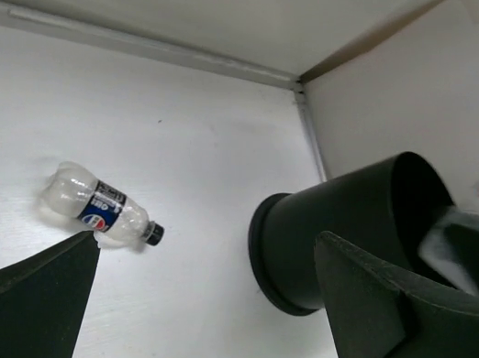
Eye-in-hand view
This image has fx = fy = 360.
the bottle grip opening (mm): 55
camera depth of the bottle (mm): 413
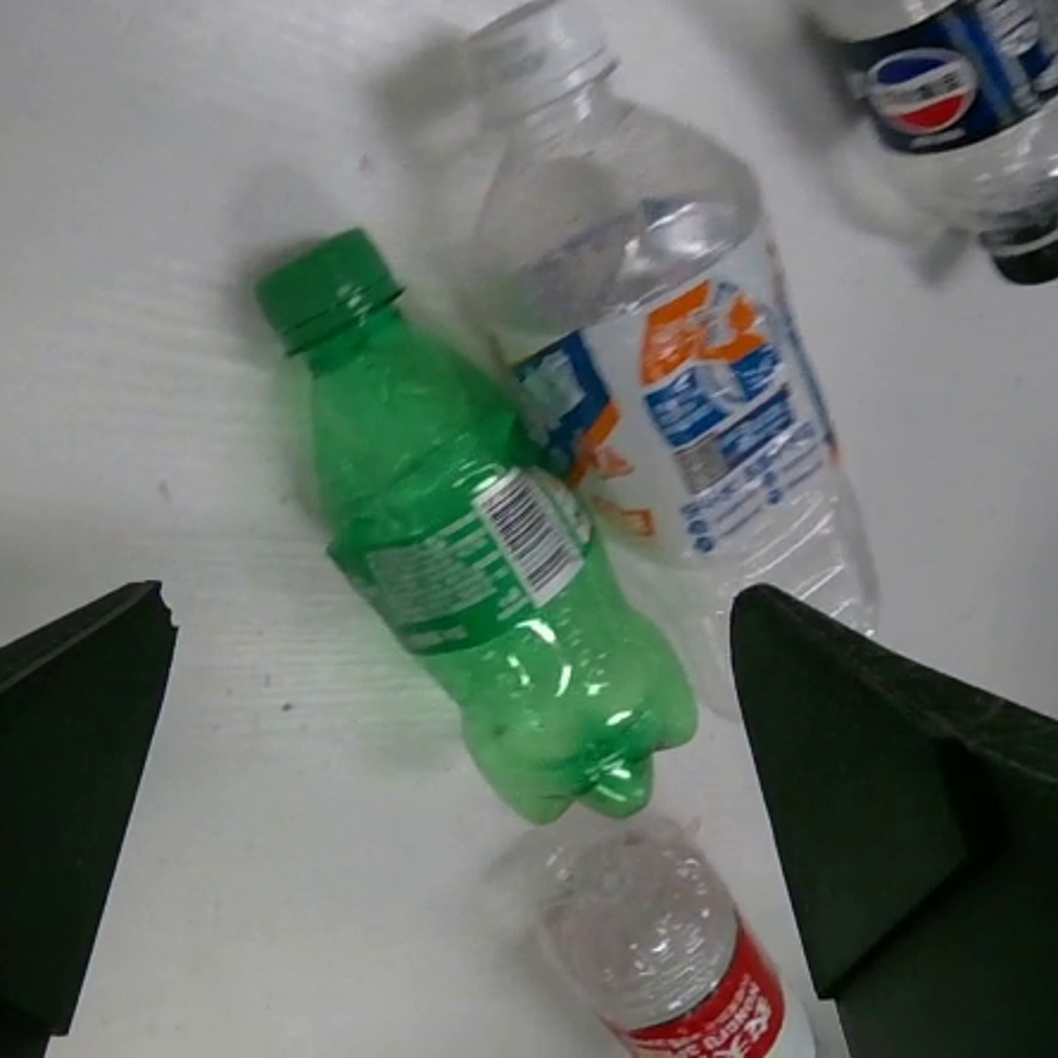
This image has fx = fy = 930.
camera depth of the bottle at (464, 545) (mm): 205
